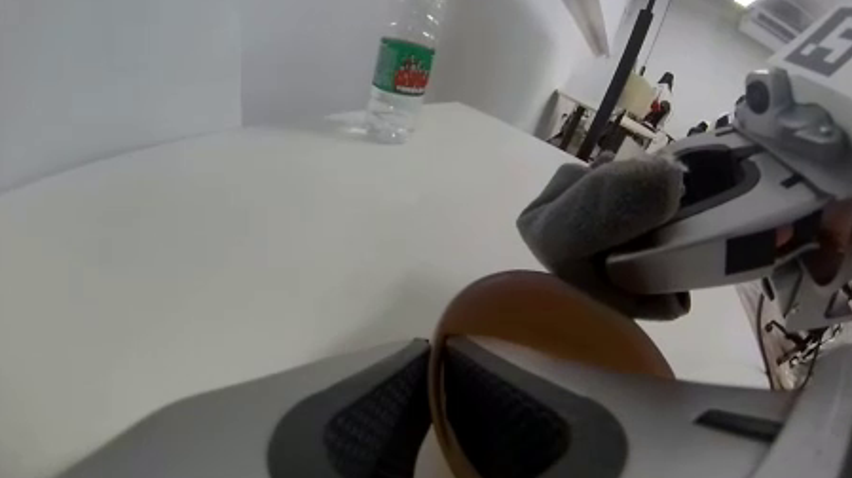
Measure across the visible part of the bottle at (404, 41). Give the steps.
Real span ~ 5.5 cm
Edges: (384, 37), (435, 48)
Apparent span = sqrt((435 - 384)**2 + (48 - 37)**2) = 52 px
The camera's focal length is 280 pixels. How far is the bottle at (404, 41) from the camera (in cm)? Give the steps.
Distance = focal length * real span / apparent span = 280 * 5.5 / 52 = 29.6 cm
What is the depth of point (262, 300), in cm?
14.1
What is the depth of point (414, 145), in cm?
36.4
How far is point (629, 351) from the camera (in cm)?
12.6
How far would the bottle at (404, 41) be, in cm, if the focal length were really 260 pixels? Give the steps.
Distance = focal length * real span / apparent span = 260 * 5.5 / 52 = 27.5 cm
